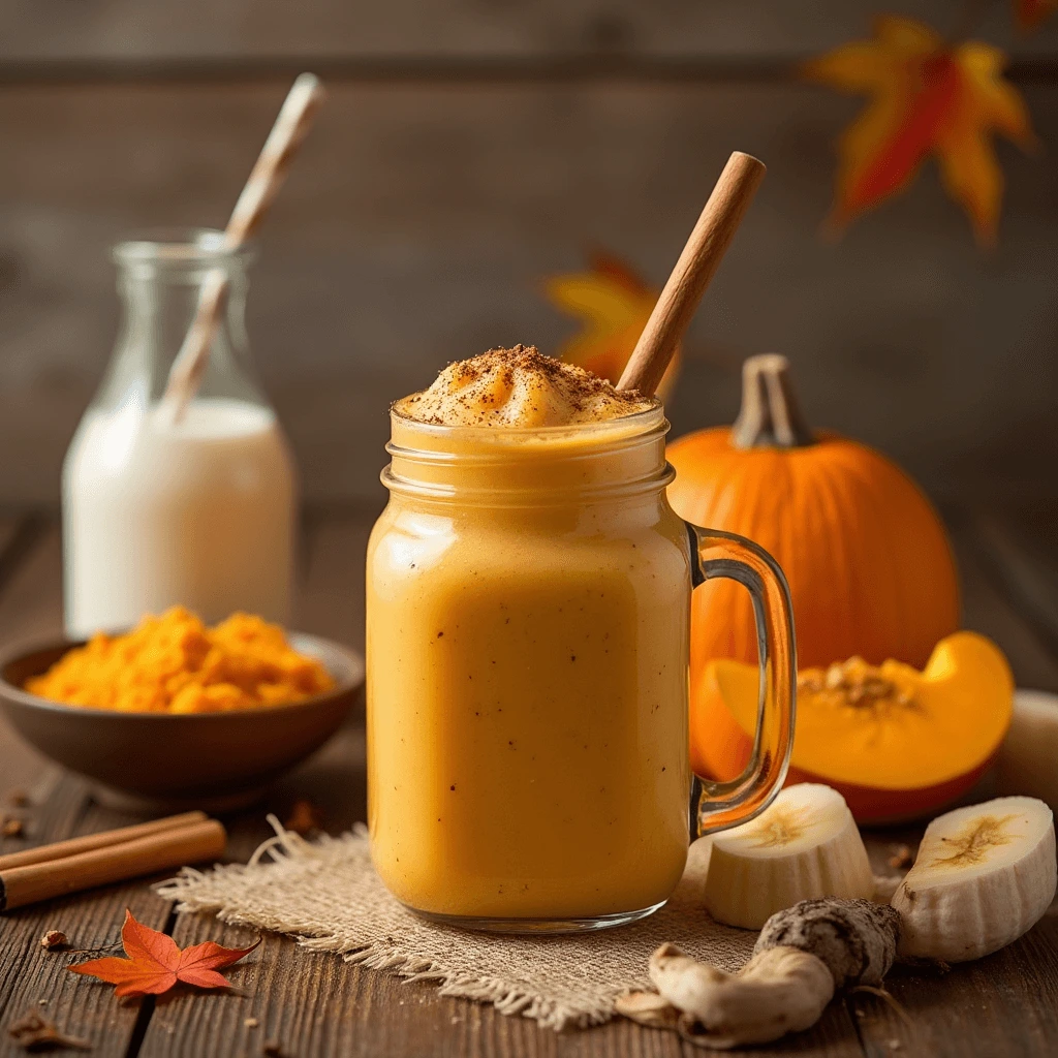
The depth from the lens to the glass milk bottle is 843mm.
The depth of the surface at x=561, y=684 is 592mm.
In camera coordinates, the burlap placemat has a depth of 604mm.
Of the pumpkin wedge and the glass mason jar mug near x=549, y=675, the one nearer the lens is the glass mason jar mug.
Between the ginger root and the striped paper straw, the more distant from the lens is the striped paper straw.
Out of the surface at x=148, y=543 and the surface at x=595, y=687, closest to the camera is the surface at x=595, y=687.
